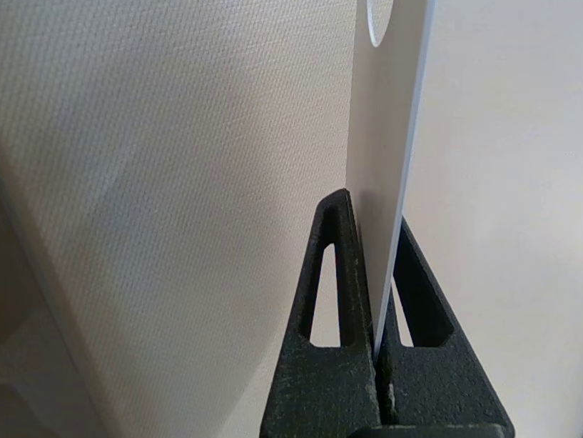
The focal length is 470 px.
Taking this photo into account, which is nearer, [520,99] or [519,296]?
[520,99]

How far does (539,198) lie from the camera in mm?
326

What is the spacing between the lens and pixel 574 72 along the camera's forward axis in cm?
30.5

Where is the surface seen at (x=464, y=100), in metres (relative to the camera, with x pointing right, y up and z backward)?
(0.081, 0.055, -0.213)

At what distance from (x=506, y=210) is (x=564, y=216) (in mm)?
131

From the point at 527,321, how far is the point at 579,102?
185 millimetres

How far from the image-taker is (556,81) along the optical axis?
0.937 feet

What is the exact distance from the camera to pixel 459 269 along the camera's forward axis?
0.263 metres

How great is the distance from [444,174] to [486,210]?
65 millimetres

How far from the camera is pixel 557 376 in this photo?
0.543 m

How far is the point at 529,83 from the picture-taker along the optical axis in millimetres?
258

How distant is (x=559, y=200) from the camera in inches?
14.07

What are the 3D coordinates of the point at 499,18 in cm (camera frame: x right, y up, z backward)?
(9.8, 9.4, -21.5)

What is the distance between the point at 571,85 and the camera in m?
0.306

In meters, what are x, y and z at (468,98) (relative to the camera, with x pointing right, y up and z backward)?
(0.083, 0.056, -0.215)

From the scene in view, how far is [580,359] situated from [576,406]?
0.571ft

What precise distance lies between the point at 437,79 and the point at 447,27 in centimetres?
2.0

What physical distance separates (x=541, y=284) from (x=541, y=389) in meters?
0.182

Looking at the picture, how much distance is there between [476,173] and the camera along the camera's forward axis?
0.804ft
